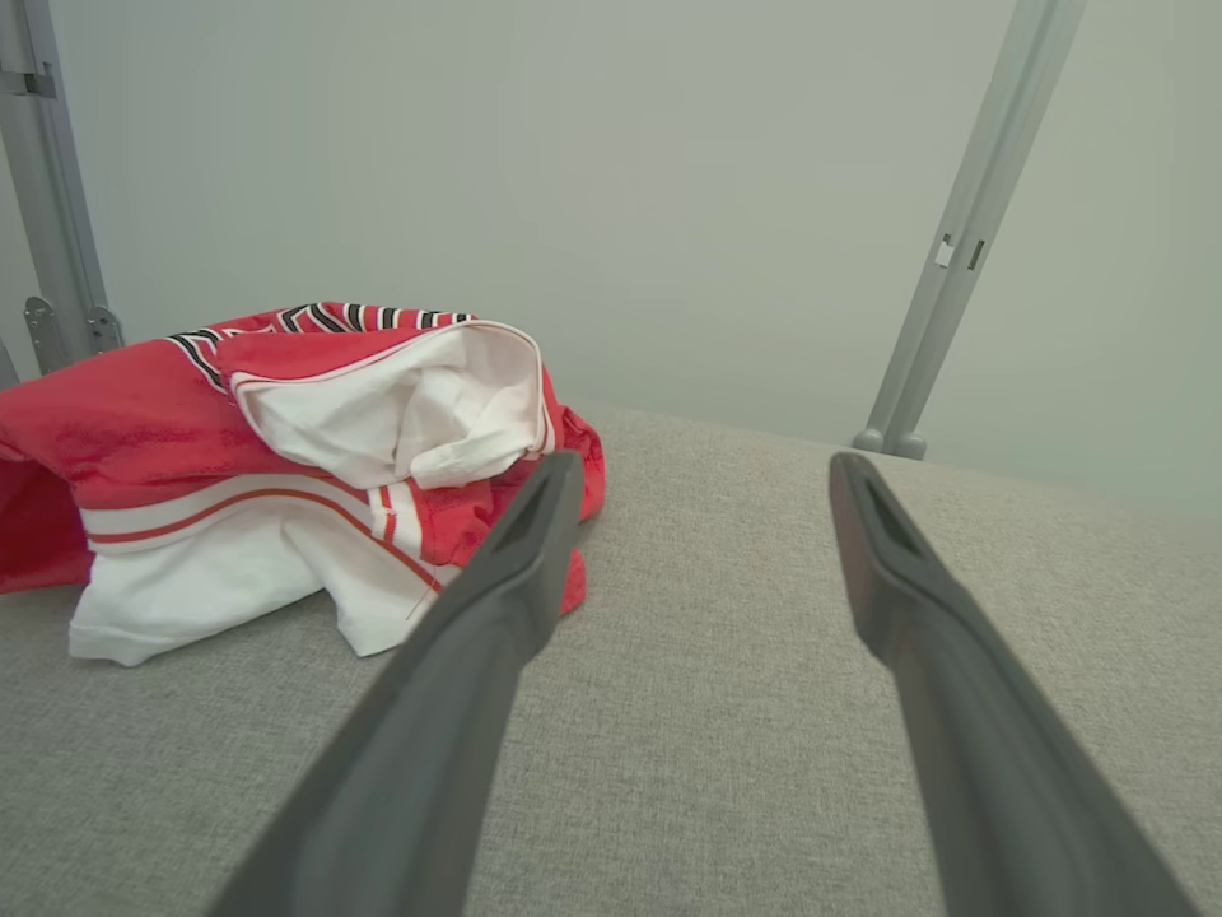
> In the picture, would the white fabric located at (428,415) be moved right or left to get to the garment located at (140,485)?
left
> Is the white fabric located at (428,415) over 0.1 metres wide? (Y/N)
N
